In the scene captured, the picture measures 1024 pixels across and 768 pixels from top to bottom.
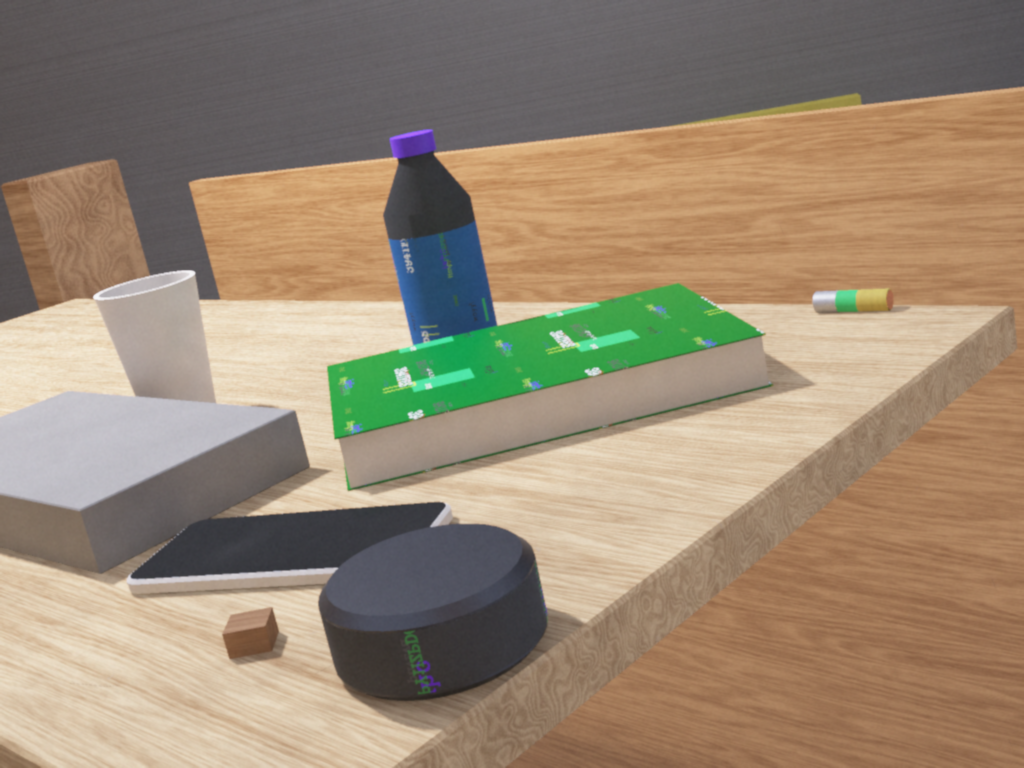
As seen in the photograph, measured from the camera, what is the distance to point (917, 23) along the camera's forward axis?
8.973 ft

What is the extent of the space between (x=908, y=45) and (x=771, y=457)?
2401mm

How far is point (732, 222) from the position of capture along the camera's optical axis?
1135mm

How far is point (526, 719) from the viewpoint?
460mm

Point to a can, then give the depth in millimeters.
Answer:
(433, 611), 443 millimeters

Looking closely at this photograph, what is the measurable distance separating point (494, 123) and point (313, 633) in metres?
2.613

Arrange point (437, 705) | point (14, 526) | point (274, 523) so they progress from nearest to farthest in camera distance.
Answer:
point (437, 705), point (274, 523), point (14, 526)

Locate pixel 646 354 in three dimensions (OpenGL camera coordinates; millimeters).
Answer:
(76, 17, -710)

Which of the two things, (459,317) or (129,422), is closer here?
(129,422)

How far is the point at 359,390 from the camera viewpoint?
0.759 m

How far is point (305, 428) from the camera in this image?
818 mm

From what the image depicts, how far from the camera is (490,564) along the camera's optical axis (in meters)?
0.470

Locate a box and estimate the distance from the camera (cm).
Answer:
[132, 471], 67.4 cm

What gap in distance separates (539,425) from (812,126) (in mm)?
489

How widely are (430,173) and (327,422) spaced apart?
0.184 meters

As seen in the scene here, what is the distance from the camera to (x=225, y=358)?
1.069m

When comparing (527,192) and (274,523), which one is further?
(527,192)

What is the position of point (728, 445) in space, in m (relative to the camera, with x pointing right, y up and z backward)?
(0.110, -0.031, -0.636)

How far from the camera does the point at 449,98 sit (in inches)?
119.62
